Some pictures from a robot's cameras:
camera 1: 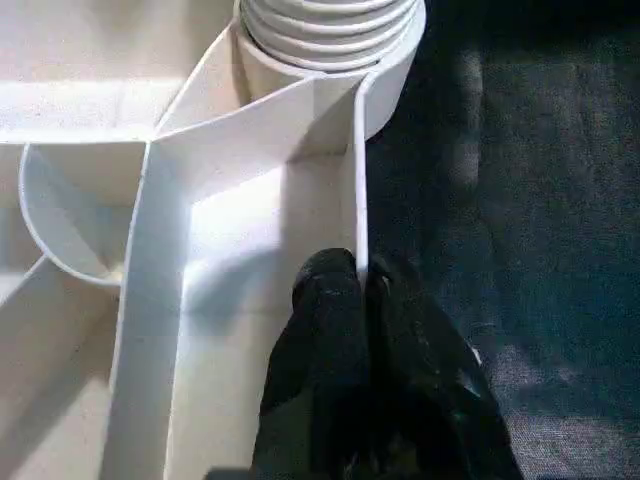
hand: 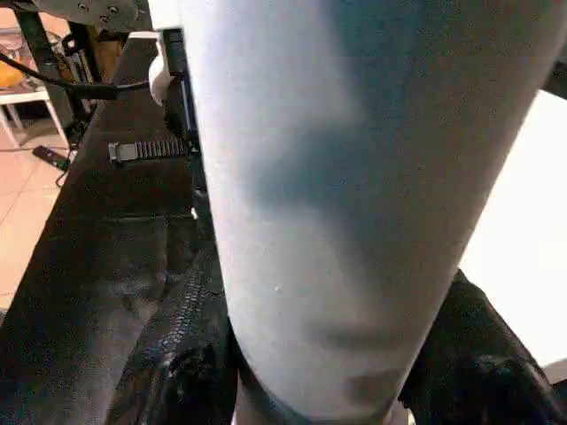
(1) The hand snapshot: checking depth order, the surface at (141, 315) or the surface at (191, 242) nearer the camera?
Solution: The surface at (141, 315) is the nearer one.
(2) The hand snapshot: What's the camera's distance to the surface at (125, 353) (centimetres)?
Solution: Roughly 22 cm from the viewpoint.
